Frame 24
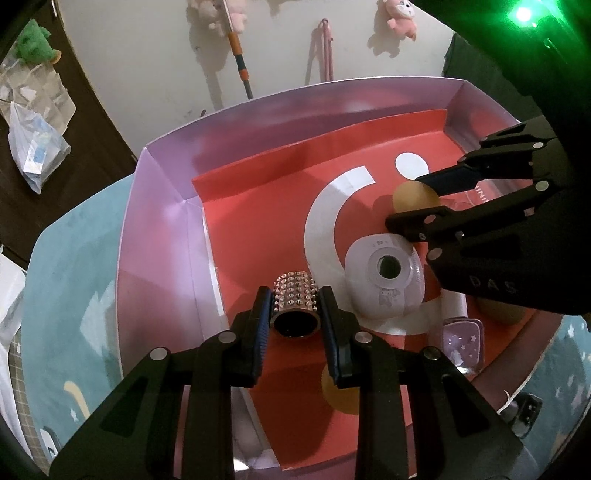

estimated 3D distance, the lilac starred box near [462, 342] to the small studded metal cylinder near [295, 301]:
3.8 inches
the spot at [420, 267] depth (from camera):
4.5 inches
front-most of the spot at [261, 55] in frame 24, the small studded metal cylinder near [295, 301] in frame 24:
the small studded metal cylinder near [295, 301] in frame 24
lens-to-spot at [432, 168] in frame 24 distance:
6.7 inches
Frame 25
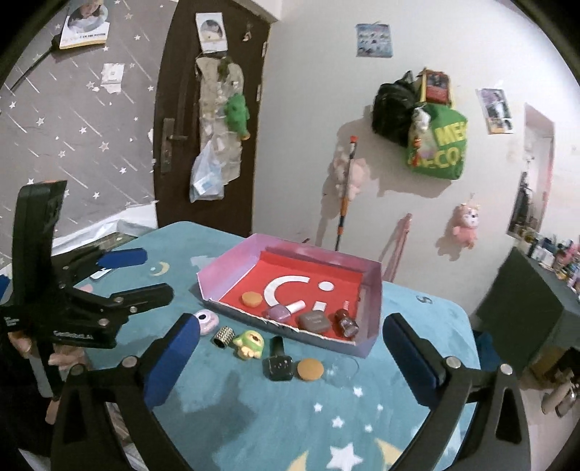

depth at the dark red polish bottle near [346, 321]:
13.9 inches
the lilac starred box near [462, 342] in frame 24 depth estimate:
3.5 inches
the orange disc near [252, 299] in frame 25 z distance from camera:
15.7 inches
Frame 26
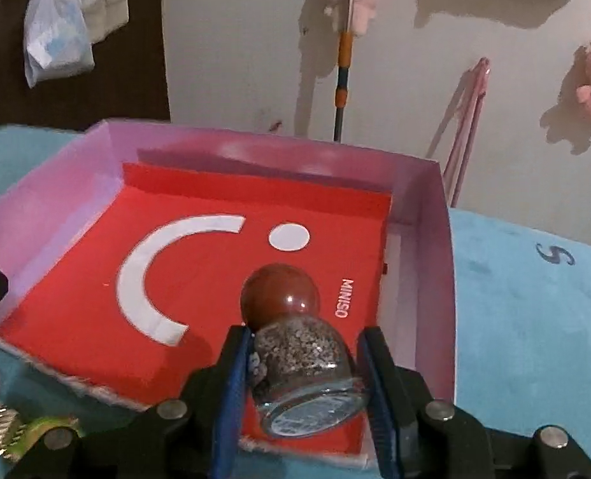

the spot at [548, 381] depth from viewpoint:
8.3 inches
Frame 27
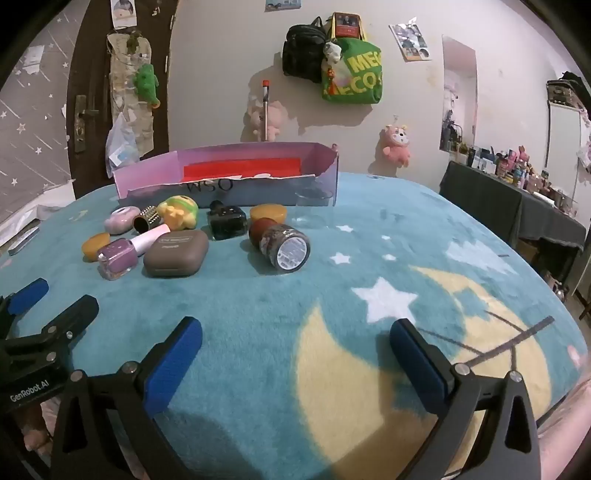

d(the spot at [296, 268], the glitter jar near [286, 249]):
0.7 inches
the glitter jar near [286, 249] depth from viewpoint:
6.0 inches
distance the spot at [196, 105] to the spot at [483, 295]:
60.6 inches
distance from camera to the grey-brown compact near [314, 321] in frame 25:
14.3 inches
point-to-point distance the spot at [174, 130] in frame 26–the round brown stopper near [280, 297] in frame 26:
10.3 inches
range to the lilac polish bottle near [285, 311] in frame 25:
14.8 inches
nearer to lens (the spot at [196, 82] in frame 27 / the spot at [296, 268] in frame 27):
the spot at [296, 268] in frame 27
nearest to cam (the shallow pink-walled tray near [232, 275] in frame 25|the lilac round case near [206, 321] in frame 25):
the lilac round case
